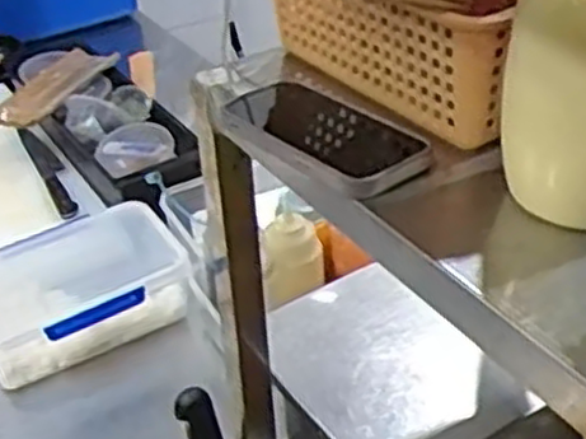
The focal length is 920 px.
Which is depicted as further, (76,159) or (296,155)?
(76,159)

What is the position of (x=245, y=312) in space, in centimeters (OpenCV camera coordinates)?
(-4.2, 8.2, 81.2)

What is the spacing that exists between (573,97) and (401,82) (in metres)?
0.15

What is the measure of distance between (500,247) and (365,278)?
435 millimetres

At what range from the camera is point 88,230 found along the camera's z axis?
110.6 centimetres

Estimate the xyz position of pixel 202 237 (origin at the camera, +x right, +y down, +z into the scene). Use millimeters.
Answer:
(-108, 21, 1092)

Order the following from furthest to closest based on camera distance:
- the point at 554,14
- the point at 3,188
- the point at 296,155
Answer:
the point at 3,188, the point at 296,155, the point at 554,14

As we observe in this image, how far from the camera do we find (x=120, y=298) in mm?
1003

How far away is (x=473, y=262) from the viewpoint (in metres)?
0.46

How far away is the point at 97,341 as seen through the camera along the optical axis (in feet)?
3.35

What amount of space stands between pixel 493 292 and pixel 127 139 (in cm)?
88.6

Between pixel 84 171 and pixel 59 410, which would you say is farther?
pixel 84 171

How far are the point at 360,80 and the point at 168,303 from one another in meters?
0.53

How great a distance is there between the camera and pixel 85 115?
1.29 metres

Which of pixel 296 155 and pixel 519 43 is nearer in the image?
pixel 519 43

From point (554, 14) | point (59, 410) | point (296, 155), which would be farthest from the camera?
point (59, 410)

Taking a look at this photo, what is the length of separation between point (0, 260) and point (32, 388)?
173mm

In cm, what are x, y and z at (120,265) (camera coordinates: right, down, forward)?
(-20.6, 5.5, 108.9)

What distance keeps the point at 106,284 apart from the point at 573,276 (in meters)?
0.71

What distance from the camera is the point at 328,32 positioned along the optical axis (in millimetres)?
612

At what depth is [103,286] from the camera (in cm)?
106.2

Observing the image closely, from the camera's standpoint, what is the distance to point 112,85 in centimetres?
134.4

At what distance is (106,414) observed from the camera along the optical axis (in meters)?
1.00
